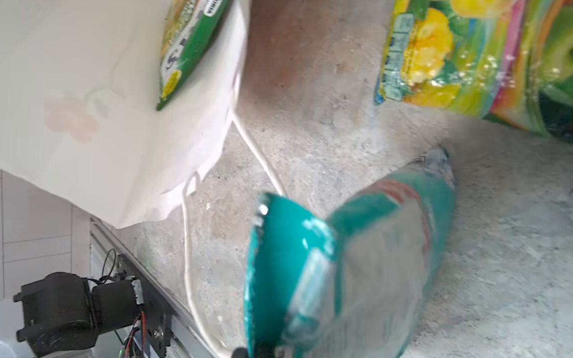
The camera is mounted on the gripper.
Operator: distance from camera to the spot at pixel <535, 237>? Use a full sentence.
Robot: The spot at pixel <535, 237> appears at a camera distance of 163 mm.
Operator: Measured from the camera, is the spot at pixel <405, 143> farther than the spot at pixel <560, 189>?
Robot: yes
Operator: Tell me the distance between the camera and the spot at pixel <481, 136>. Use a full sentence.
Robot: In camera coordinates, the spot at pixel <481, 136> has a depth of 177 mm.
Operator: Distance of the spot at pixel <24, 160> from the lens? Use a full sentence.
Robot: From the viewpoint of this photo, the spot at pixel <24, 160> is 188 mm away.
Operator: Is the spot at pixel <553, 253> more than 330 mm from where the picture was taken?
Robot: no
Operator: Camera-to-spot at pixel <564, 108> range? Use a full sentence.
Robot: Relative to the camera, the spot at pixel <564, 108> sits at a depth of 136 mm.
